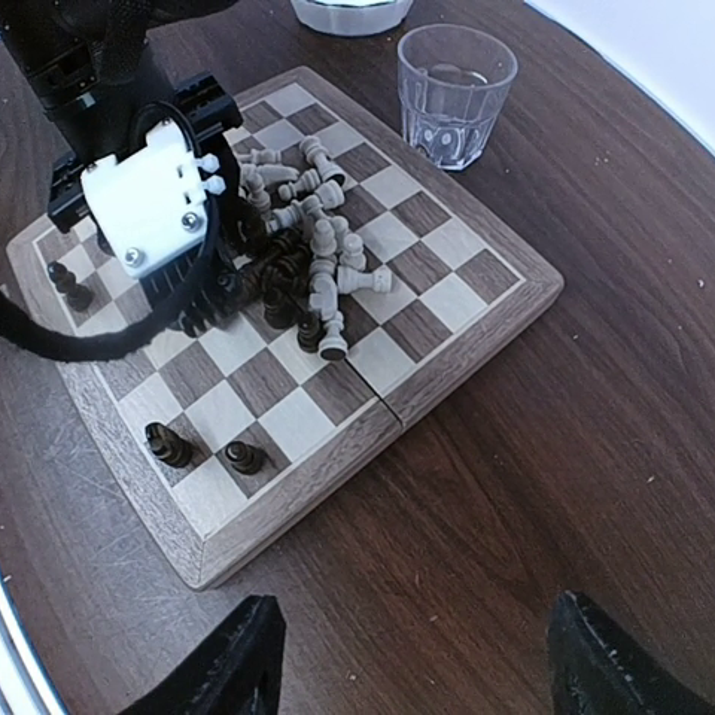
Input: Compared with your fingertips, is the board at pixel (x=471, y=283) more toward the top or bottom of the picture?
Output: top
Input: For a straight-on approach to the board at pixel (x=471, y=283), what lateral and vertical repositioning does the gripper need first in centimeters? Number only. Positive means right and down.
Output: 3.6, -0.3
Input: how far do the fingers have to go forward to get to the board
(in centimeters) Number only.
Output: 23.5
